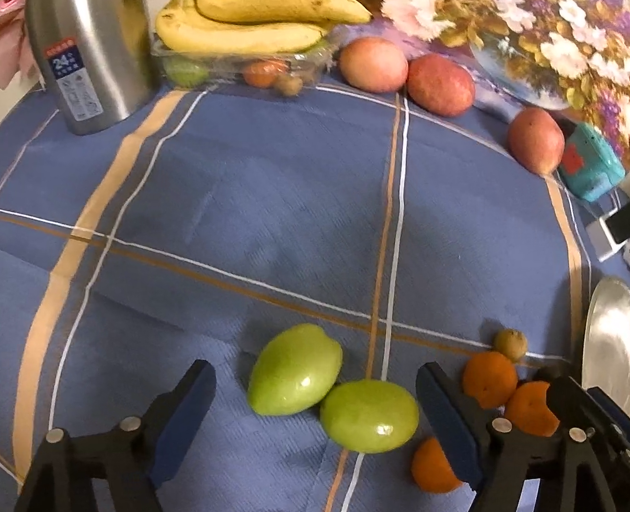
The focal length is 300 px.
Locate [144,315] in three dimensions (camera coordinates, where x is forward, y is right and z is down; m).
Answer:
(0.158, -0.106, 0.035)

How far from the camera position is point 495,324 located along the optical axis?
183 millimetres

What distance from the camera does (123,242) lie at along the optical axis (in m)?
0.177

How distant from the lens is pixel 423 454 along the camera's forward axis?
12.7 cm

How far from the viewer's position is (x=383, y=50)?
0.242 metres

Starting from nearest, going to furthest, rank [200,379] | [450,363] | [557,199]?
1. [200,379]
2. [450,363]
3. [557,199]

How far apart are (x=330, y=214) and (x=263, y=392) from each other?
0.415ft

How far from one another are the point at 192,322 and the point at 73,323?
93mm

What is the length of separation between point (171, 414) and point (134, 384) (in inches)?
3.94

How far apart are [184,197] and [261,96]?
0.136m

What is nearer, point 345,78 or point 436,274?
point 436,274

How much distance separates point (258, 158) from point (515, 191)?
0.822 ft

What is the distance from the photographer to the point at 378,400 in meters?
0.127

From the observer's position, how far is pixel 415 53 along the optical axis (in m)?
0.284

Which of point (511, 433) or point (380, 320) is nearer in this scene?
point (511, 433)

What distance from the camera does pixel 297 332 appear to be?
14.0 centimetres

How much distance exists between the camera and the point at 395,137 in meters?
0.250

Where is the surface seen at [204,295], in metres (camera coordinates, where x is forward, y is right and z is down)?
(0.169, -0.067, 0.023)

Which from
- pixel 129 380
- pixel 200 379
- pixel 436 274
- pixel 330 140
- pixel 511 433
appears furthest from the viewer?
pixel 330 140

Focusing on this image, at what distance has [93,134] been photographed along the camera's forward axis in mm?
223

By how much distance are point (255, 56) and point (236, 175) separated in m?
0.122

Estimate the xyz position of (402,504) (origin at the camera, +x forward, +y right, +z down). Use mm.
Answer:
(125, 54, 148)

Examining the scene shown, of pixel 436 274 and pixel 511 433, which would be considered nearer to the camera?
pixel 511 433
